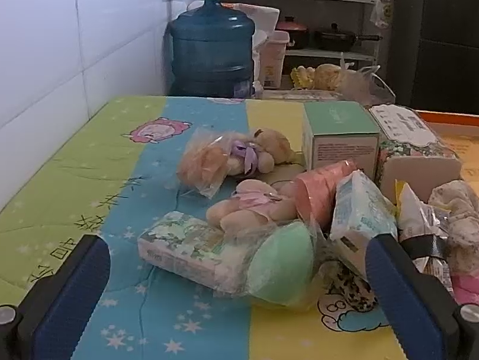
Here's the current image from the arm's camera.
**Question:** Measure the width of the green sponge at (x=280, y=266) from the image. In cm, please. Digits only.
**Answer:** 3.8

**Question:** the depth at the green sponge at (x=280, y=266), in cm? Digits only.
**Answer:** 21.5

